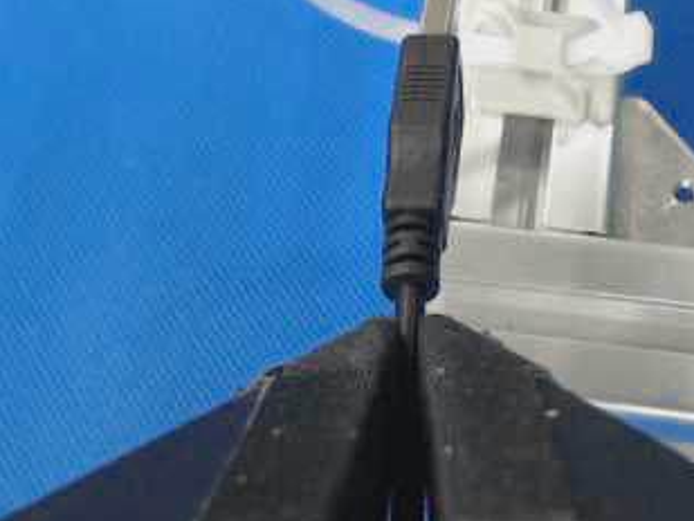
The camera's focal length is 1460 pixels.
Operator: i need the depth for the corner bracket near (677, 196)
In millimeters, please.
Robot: Somewhere near 232 mm.
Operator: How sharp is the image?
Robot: Somewhat soft and blurry.
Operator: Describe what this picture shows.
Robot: A gripper's two dark jaws hold a black cable just below its USB-style plug, with a blue surface on the left and metal rails with a white plastic piece on the right.
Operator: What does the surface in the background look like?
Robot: It is a bright blue surface with a fine, fabric-like texture.
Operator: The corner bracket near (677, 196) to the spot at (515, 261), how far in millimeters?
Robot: About 31 mm.
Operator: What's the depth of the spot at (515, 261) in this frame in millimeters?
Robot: About 221 mm.
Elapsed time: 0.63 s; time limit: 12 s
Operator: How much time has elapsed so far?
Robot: The elapsed time is 0.63 s.
